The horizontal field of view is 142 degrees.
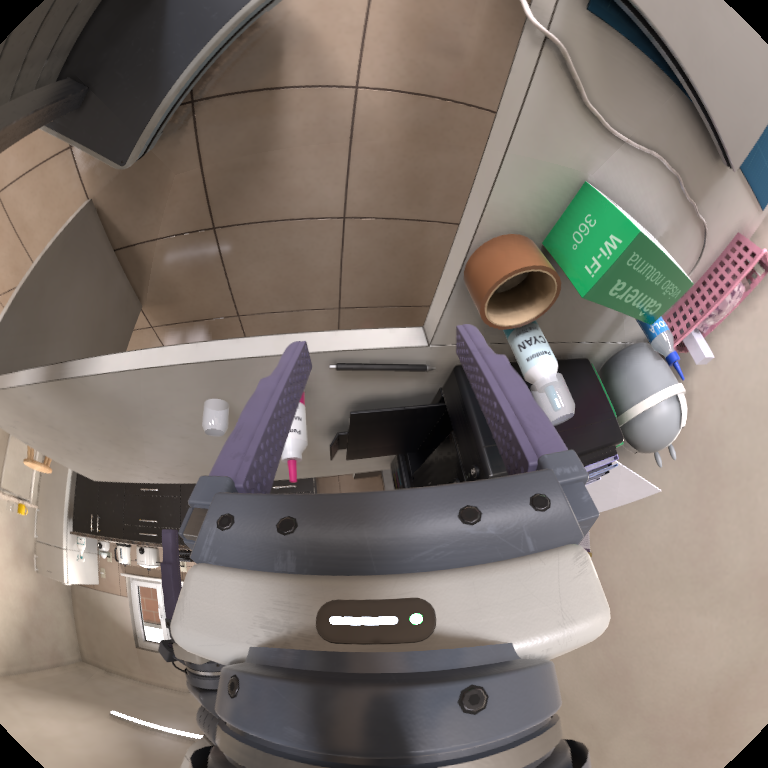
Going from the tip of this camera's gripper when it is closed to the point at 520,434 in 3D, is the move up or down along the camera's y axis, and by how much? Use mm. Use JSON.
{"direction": "down", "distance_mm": 36}

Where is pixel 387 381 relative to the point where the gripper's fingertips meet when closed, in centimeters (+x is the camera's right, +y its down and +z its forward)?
(0.6, 1.7, 24.5)

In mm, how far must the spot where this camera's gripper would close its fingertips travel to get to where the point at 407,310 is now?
1277

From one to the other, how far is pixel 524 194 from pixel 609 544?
0.877m

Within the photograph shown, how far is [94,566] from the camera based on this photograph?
1911mm

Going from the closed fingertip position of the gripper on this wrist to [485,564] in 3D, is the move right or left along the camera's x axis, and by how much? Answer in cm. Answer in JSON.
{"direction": "right", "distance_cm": 1.9}

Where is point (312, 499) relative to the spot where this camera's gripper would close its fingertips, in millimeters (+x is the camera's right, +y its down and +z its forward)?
(-14, 46, -105)

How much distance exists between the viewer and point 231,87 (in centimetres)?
46.4

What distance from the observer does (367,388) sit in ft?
1.376

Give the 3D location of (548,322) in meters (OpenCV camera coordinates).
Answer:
(0.209, -0.078, 0.350)

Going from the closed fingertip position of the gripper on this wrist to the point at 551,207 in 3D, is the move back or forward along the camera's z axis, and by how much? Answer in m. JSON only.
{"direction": "forward", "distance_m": 0.036}

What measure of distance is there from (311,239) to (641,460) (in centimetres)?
118.9

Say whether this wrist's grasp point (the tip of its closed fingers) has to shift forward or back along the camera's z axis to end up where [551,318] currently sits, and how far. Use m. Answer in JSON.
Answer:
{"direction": "forward", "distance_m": 0.176}

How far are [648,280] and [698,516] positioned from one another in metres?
0.585

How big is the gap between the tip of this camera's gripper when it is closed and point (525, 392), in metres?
0.086

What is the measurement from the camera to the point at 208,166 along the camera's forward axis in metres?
0.649

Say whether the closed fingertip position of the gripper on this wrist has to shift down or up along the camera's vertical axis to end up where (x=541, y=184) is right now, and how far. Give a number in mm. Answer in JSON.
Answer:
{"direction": "up", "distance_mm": 135}

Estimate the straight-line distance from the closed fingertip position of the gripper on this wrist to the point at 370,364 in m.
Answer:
0.197

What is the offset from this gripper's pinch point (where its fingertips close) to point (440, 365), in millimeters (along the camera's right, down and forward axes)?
(75, -3, 232)

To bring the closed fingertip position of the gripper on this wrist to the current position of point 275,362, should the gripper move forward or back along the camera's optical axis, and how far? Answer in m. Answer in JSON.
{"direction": "forward", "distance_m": 0.165}
